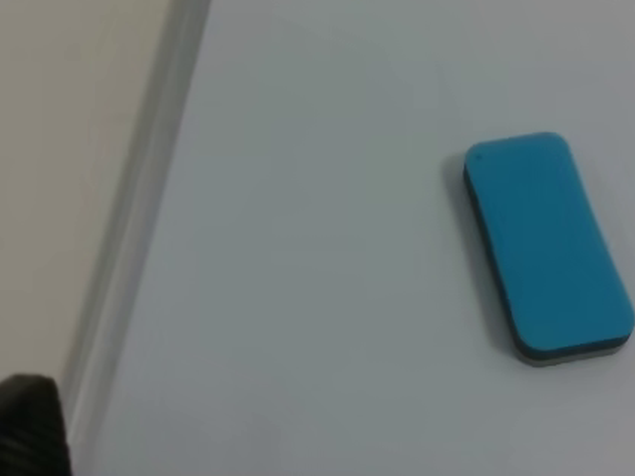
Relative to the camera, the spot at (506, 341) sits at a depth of 389mm.
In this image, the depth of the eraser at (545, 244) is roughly 392mm.
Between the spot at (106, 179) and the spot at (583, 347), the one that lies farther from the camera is the spot at (106, 179).
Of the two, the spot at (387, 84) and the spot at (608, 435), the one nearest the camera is the spot at (608, 435).
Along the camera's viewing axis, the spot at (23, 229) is 442mm out.
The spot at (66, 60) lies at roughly 490mm from the camera.
